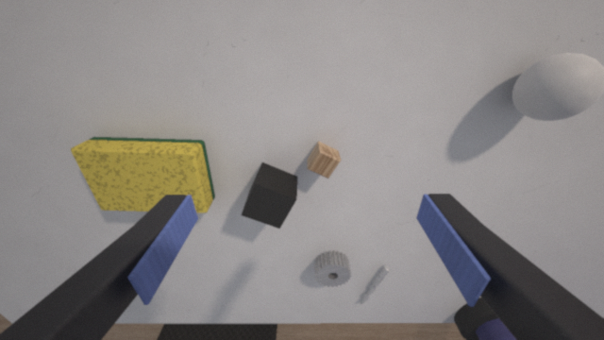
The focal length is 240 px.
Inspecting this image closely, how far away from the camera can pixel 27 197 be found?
23.6cm

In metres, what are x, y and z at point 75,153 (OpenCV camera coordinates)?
(-0.175, -0.013, 0.183)

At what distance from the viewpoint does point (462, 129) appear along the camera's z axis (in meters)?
0.197

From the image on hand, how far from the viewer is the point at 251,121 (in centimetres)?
19.4

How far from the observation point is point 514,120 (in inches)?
7.56

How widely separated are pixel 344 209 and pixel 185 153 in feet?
0.508

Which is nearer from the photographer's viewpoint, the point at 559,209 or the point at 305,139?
the point at 305,139

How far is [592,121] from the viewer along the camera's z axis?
0.192 m

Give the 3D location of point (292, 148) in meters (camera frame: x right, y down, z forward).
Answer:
(-0.009, -0.019, 0.206)

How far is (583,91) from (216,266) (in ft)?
1.143

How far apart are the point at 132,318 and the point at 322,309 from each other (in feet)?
0.914

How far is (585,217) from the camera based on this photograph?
243 mm

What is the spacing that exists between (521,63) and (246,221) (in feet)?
0.871

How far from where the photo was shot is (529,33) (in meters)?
0.161

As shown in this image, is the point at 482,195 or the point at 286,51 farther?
the point at 482,195

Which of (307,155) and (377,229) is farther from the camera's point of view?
(377,229)

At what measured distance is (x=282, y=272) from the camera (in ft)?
0.955
